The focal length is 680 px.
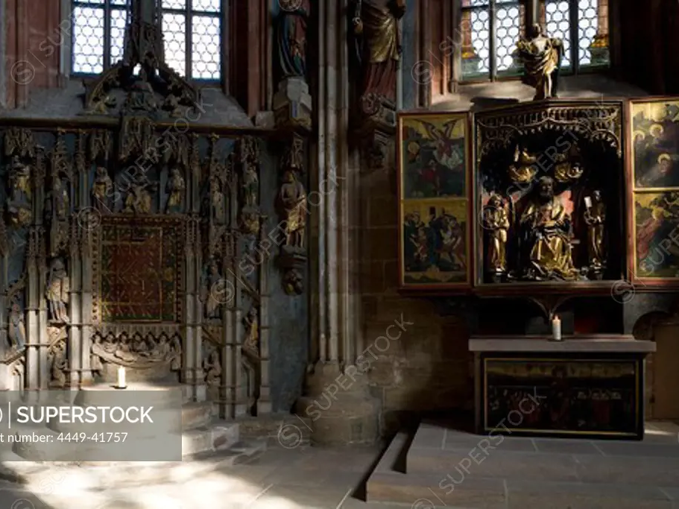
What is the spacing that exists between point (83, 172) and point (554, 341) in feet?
20.7

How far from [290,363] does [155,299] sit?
2000 millimetres

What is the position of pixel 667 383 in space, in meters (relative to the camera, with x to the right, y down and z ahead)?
(4.07, 1.60, 8.37)

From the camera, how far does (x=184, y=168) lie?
30.2ft

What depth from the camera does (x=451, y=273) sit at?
8.09m

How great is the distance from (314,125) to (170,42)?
2.69m

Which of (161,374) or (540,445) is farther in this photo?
(161,374)

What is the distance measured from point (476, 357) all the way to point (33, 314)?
18.4 ft

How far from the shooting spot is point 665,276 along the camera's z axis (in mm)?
7462

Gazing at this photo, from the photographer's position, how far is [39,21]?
9480 mm

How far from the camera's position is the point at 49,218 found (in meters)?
8.88

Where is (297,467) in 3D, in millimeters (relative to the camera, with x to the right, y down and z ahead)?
(-463, 2365, 7516)

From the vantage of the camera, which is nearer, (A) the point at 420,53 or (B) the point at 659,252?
(B) the point at 659,252

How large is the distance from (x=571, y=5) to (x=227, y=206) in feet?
18.2

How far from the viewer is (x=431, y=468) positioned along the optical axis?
6.57 m

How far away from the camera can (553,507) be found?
235 inches

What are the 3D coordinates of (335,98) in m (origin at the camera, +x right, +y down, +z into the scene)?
(-0.06, -2.11, 9.15)

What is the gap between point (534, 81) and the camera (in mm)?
8176

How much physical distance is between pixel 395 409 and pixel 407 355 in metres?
0.74

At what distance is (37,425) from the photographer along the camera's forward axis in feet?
26.8

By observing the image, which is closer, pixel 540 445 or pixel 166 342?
pixel 540 445
